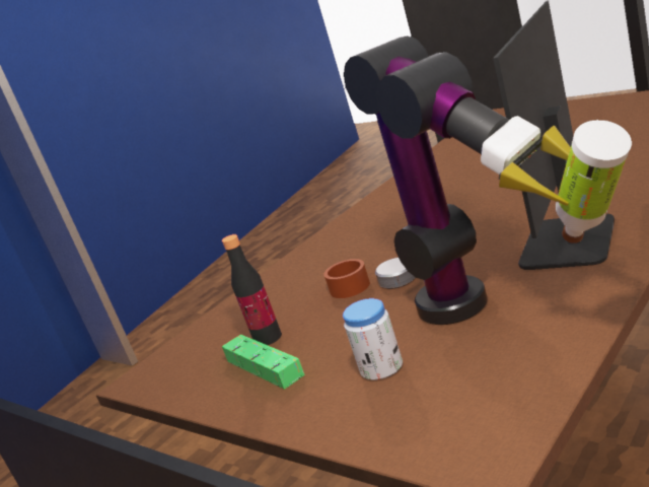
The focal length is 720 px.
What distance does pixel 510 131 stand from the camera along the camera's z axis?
102.6 cm

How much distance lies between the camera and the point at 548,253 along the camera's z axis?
1.423 metres

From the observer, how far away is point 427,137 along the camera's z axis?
1.233 metres

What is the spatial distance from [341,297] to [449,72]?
24.22 inches

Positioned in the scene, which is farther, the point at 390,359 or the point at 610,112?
the point at 610,112

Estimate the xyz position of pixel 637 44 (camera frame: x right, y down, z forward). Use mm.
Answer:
(1057, -673, 2393)

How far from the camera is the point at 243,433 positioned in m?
1.190

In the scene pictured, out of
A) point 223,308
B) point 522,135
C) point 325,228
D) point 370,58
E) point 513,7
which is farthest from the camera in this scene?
point 513,7

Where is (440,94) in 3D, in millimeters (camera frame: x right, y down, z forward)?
(173, -221, 1064)

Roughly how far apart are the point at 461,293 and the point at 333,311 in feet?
0.993

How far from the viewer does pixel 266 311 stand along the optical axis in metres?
1.434

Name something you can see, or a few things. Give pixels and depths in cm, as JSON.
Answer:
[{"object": "can", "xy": [392, 275], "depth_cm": 149.6}, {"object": "jar", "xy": [372, 339], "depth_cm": 117.6}, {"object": "bottle", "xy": [591, 177], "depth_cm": 90.7}, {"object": "monitor", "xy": [534, 102], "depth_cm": 129.5}]

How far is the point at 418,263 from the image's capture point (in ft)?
4.227

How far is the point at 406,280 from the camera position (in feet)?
4.928

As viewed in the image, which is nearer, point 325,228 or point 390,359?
point 390,359

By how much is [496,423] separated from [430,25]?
2074mm

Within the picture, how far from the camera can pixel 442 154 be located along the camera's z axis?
2289 millimetres

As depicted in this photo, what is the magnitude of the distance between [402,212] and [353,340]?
78.3cm
